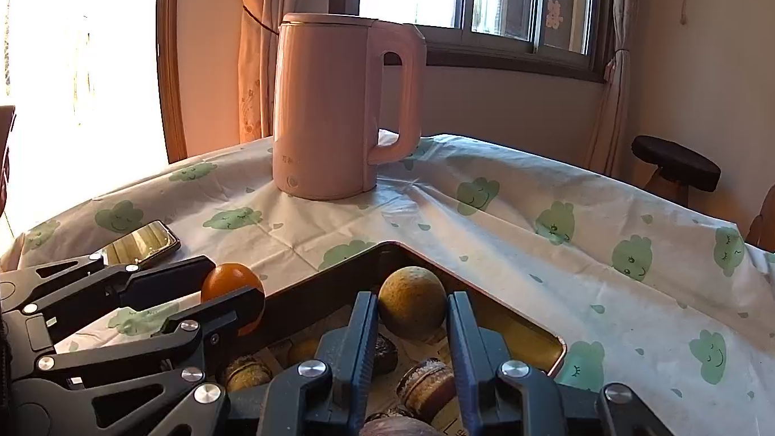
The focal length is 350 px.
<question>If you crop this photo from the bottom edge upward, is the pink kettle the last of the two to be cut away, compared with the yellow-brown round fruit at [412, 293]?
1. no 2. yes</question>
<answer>2</answer>
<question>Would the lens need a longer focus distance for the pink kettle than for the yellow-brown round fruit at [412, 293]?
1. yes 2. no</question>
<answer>1</answer>
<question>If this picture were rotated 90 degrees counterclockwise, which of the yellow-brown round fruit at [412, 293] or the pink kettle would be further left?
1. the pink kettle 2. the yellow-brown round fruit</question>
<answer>1</answer>
